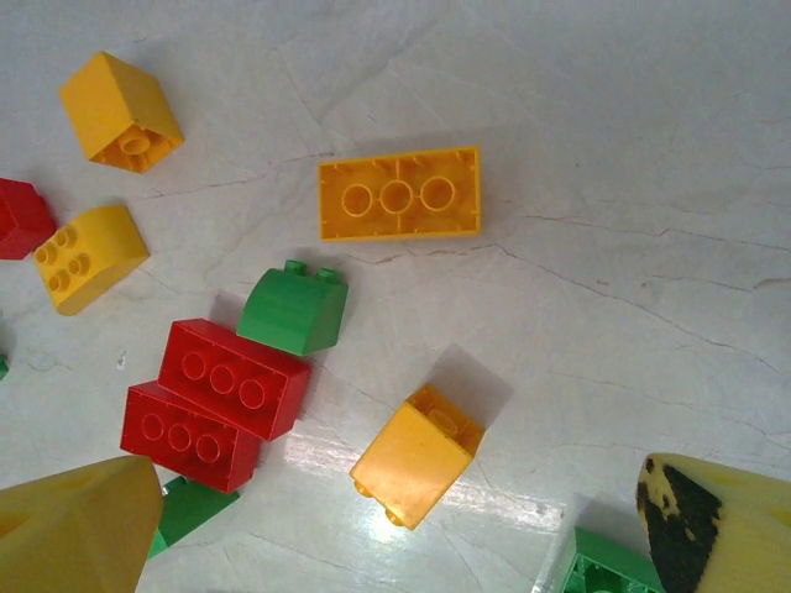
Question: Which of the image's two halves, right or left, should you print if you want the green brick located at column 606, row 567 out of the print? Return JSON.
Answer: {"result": "left"}

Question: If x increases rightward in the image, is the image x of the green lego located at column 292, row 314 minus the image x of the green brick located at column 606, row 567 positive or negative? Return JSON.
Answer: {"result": "negative"}

